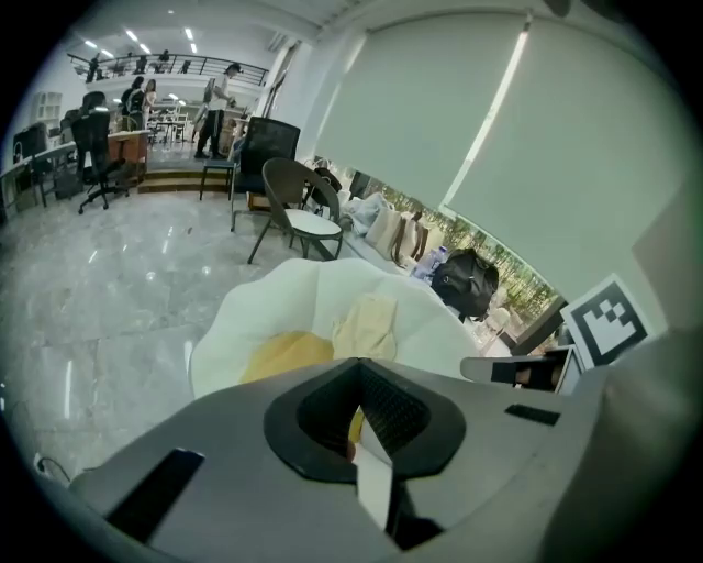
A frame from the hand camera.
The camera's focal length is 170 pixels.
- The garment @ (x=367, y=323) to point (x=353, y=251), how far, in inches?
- 27.2 in.
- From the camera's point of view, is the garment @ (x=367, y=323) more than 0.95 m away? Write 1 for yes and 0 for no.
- 0
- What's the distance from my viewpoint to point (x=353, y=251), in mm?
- 1099 mm.
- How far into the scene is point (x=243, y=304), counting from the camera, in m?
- 0.487 m.
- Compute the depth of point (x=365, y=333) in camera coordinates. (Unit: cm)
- 48.2 cm.
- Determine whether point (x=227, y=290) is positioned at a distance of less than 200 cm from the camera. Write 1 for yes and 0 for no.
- 1
